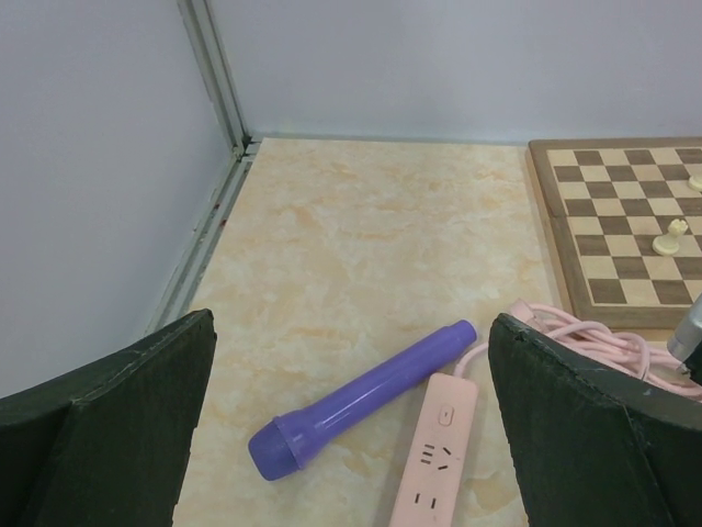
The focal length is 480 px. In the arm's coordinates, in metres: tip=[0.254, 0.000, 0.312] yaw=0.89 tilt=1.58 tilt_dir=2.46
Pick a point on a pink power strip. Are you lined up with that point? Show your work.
Pink power strip: at (427, 493)
Where the gripper would land, going straight down: below the image
Error right in the image ≈ 0.041 m
Error up in the image ≈ 0.021 m
Image right, in the arm's axes = (cos(yaw), sin(yaw)) = (cos(0.89), sin(0.89)) = (0.629, 0.777)
Image up, in the arm's axes = (-sin(yaw), cos(yaw)) = (-0.777, 0.629)
Move = error right · image right + error up · image up = 0.041 · (0.629, 0.777) + 0.021 · (-0.777, 0.629) = (0.009, 0.045) m
Target = tip + move = (0.254, 0.000) + (0.009, 0.045) = (0.263, 0.045) m
Length of the move = √(0.009² + 0.045²) = 0.046 m
Lined up (within 0.02 m)? 0.046 ≥ 0.02, so no
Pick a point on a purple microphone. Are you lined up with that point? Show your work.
Purple microphone: at (298, 433)
Where the gripper would land, going straight down: below the image
Error right in the image ≈ -0.061 m
Error up in the image ≈ 0.065 m
Image right, in the arm's axes = (cos(yaw), sin(yaw)) = (cos(0.89), sin(0.89)) = (0.629, 0.777)
Image up, in the arm's axes = (-sin(yaw), cos(yaw)) = (-0.777, 0.629)
Move = error right · image right + error up · image up = -0.061 · (0.629, 0.777) + 0.065 · (-0.777, 0.629) = (-0.089, -0.007) m
Target = tip + move = (0.254, 0.000) + (-0.089, -0.007) = (0.165, -0.007) m
Length of the move = √((-0.089)² + (-0.007)²) = 0.089 m
Lined up (within 0.02 m)? 0.089 ≥ 0.02, so no
